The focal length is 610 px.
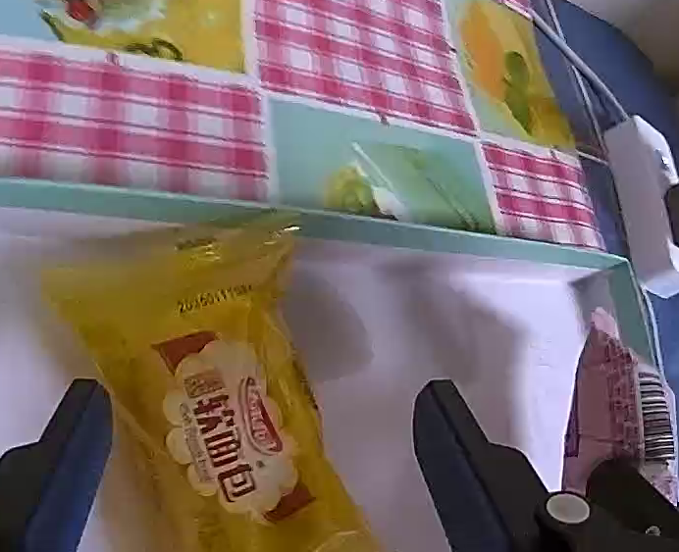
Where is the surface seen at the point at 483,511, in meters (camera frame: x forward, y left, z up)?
(0.084, -0.022, -0.035)

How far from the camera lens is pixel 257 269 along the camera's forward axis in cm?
16.3

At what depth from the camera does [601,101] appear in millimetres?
408

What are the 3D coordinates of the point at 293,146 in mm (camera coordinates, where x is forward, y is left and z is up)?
(237, 18, 52)

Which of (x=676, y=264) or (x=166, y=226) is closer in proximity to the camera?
(x=166, y=226)

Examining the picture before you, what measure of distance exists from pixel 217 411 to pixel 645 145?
344 mm

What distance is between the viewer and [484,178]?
0.963 ft

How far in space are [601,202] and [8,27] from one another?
33.9cm

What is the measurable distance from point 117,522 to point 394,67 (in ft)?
0.789

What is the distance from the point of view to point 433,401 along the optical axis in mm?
106

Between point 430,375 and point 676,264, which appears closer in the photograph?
point 430,375

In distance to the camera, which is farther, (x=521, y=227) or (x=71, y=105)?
(x=521, y=227)

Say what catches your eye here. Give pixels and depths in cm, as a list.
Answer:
- white tray (262, 219): 18.1 cm
- yellow bread packet (233, 427): 13.5 cm
- pink packet (620, 398): 18.7 cm

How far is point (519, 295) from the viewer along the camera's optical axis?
0.273 meters

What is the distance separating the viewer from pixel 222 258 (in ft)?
0.533

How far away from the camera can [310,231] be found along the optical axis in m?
0.202

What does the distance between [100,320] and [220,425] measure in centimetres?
4.1

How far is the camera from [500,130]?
0.318 meters
